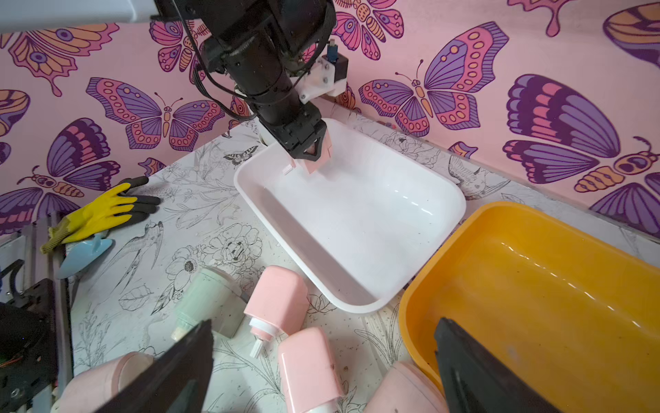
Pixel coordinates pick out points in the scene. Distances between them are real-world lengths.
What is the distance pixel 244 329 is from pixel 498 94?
54.8 centimetres

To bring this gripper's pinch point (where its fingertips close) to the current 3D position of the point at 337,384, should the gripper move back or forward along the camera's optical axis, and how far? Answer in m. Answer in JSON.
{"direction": "forward", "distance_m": 0.128}

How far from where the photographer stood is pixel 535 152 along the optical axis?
40.7cm

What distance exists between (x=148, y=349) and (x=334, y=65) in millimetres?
465

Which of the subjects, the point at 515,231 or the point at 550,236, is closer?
the point at 550,236

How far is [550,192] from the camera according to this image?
42.0cm

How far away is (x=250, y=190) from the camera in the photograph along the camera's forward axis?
456 millimetres

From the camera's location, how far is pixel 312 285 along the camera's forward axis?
0.363 m

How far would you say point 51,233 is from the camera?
49.5cm

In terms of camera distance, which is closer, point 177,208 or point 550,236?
point 550,236

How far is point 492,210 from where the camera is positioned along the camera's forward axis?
0.318 metres

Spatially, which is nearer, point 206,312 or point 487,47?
point 206,312

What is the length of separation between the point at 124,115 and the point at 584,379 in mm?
915

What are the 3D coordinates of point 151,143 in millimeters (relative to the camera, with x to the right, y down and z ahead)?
(-474, -151, 636)

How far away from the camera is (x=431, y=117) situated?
518mm

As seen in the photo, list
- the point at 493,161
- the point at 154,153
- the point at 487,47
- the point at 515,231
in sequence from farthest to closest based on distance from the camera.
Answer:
the point at 154,153 → the point at 493,161 → the point at 487,47 → the point at 515,231

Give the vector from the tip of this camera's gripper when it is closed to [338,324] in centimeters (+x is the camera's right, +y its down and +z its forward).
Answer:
(1.9, 10.8, 22.9)

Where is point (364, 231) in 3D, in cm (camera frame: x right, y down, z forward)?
(7.0, 4.7, 40.8)

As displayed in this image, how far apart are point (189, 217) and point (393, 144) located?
0.475 m

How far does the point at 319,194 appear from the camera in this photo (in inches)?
18.80

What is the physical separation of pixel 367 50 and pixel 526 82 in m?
0.325

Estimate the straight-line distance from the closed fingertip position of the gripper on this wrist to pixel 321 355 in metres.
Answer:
0.170

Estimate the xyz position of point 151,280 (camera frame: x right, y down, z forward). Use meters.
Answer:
(-0.307, 0.128, 0.410)

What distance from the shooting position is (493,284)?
1.046 feet

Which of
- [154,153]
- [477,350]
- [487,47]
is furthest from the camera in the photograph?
[154,153]

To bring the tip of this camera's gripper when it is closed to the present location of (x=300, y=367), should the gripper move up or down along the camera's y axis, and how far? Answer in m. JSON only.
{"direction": "down", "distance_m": 0.103}

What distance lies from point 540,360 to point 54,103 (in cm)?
91.3
